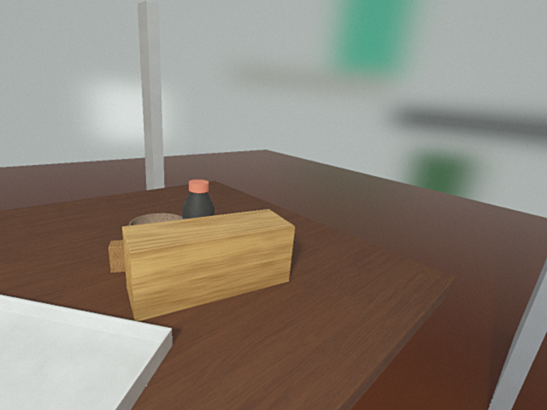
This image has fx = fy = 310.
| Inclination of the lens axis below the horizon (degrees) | 19° |
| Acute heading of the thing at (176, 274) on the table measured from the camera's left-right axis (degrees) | 31° |
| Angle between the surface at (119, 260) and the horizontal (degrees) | 90° |
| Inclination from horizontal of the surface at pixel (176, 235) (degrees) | 0° |
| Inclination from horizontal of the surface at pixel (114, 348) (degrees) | 0° |
